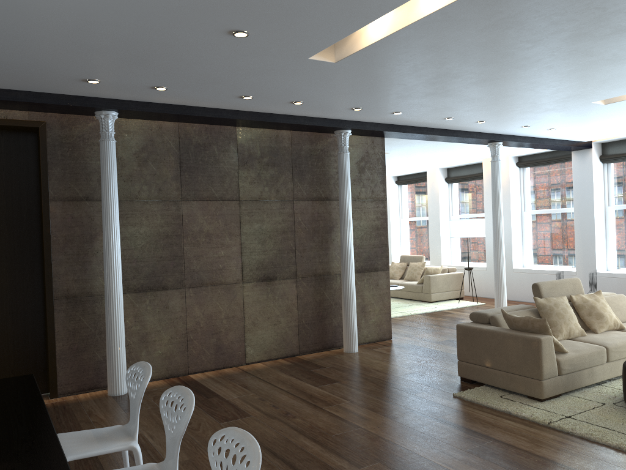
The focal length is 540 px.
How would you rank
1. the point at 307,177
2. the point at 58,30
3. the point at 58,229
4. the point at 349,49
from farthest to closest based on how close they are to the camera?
the point at 307,177 → the point at 58,229 → the point at 349,49 → the point at 58,30

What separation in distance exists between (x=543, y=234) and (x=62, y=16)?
390 inches

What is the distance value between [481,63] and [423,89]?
2.87 feet

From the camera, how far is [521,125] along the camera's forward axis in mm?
7730

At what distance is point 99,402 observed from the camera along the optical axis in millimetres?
5324

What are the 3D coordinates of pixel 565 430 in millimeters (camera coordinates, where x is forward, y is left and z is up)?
(4117, -1915, -1483)

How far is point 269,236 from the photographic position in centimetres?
679

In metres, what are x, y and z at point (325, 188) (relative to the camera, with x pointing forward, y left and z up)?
(7.24, -0.17, 0.62)

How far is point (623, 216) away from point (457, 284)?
11.3ft

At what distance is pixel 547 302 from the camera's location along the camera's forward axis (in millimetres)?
5696

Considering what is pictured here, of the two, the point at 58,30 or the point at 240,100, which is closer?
the point at 58,30

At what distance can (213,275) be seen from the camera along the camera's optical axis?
6.40 m

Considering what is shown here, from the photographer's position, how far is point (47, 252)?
216 inches

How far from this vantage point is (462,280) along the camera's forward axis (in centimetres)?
1173

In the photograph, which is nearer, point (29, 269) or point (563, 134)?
point (29, 269)

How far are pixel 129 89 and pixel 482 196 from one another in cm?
913

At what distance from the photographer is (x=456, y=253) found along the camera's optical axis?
13.0 metres

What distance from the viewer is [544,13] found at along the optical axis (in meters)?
3.64

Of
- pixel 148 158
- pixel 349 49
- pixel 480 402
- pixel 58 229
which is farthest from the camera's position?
pixel 148 158

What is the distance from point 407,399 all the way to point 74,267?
3.60 meters

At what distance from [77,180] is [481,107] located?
15.2ft

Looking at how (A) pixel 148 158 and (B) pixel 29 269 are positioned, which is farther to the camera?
(A) pixel 148 158

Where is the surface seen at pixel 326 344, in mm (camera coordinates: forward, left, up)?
(7207, -175, -1459)
